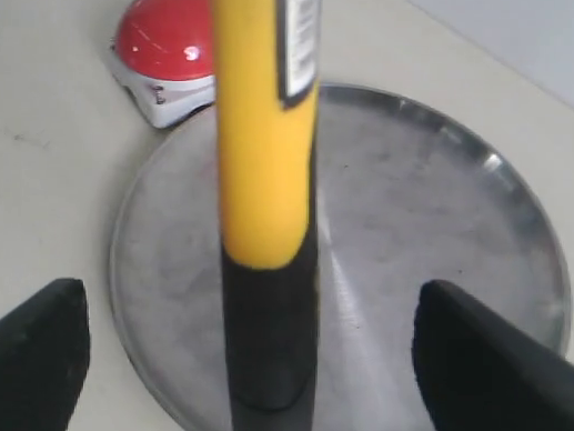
Say how far the tool tip is from the red dome near column 169, row 30.
Answer: 11.6 inches
Tell me whether the plate near column 430, row 222 is left or right of the end effector.
Answer: right
How much distance separates the camera from the plate near column 430, row 222?
Answer: 14.4 inches
